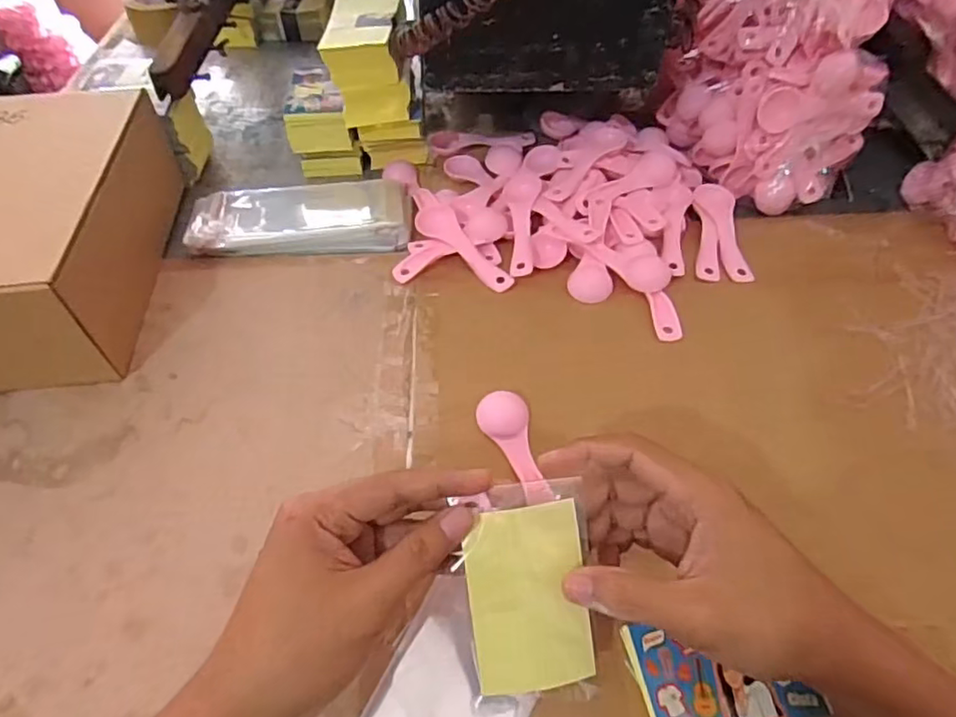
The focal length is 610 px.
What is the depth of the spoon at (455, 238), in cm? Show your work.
Edge pixels: (421, 210), (514, 283)
Physical size parallel to the image plane ≈ 10.3 cm
Size in pixels = √((514 − 421)² + (283 − 210)²) = 118 px
Depth = focal length × physical size / size in pixels = 610 × 10.3 / 118 = 53.2 cm
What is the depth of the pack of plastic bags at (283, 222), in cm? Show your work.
Edge pixels: (187, 223), (411, 214)
Physical size parallel to the image plane ≈ 20.8 cm
Size in pixels = √((411 − 187)² + (223 − 214)²) = 224 px
Depth = focal length × physical size / size in pixels = 610 × 20.8 / 224 = 56.6 cm
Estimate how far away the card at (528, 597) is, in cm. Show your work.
Edge pixels: (517, 508), (538, 692)
Physical size parallel to the image plane ≈ 9.4 cm
Size in pixels = √((538 − 517)² + (692 − 508)²) = 185 px
Depth = focal length × physical size / size in pixels = 610 × 9.4 / 185 = 31.0 cm
